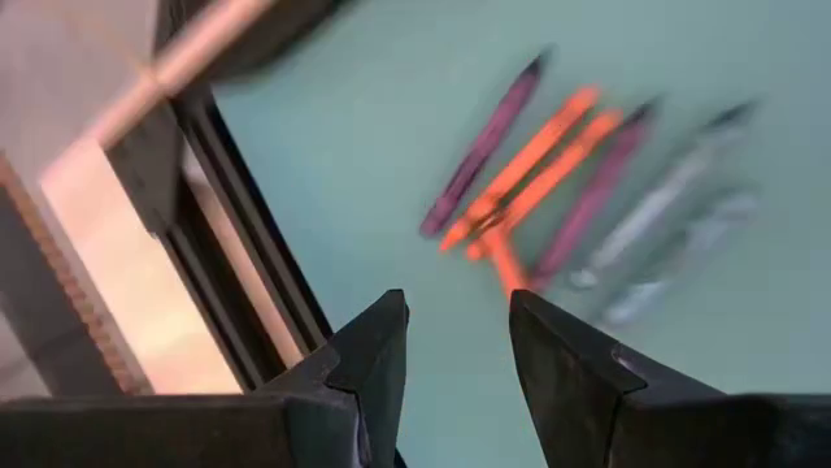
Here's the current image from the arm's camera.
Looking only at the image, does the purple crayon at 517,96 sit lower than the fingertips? no
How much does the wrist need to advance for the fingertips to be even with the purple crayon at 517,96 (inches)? 2.8 inches
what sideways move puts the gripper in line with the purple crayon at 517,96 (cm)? 2.7 centimeters right
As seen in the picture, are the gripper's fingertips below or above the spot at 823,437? above
